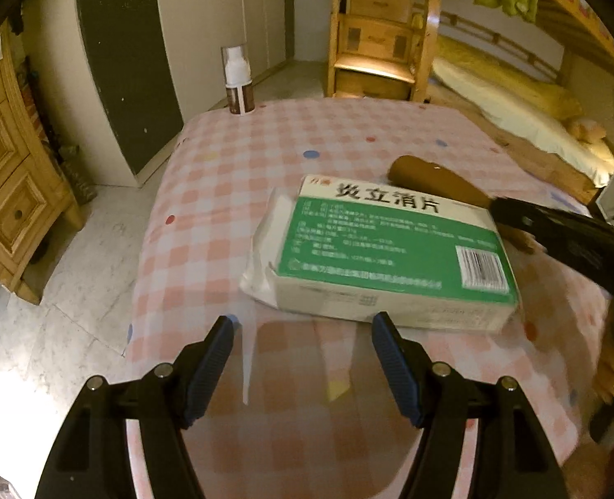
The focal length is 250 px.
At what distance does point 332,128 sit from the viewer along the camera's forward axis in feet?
0.836

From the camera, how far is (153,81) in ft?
2.308

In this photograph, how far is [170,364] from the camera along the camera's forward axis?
7.2 centimetres

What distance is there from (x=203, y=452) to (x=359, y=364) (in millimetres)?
91

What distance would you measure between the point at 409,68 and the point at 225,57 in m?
1.369

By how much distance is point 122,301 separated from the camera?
0.578m

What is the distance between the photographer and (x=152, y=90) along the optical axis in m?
0.723

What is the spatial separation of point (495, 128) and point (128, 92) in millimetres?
1656

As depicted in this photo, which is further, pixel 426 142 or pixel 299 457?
pixel 426 142

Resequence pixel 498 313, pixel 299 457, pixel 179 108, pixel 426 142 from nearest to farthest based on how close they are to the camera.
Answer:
pixel 299 457, pixel 498 313, pixel 426 142, pixel 179 108

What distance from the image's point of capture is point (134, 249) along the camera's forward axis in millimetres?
685

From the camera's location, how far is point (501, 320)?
0.112 meters

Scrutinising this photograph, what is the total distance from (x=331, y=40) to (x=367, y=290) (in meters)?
1.276

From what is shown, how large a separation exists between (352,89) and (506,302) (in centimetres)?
143.0

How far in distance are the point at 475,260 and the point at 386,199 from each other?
6.4cm

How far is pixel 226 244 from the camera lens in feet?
0.523

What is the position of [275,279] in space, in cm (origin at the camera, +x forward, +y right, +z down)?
(11.4, -1.4, 1.4)

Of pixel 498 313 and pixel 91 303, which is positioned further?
pixel 91 303

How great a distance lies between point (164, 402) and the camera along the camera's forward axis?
0.055 metres

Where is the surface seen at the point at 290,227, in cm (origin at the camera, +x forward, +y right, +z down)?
(13.0, -0.9, -1.1)

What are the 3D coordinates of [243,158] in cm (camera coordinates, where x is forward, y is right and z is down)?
(21.9, -5.8, -8.4)

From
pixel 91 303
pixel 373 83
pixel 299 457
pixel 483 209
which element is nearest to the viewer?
pixel 299 457

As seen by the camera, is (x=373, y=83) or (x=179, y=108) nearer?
(x=179, y=108)
